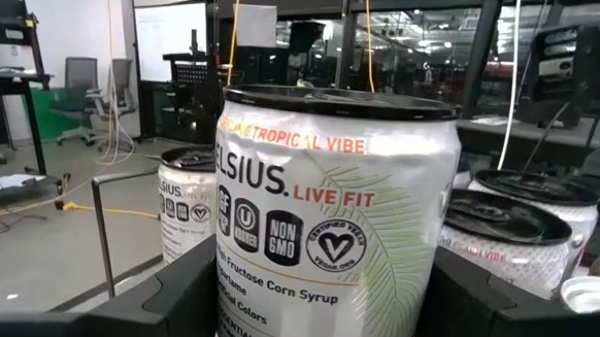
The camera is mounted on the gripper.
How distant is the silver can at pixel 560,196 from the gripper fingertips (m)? 0.14m.
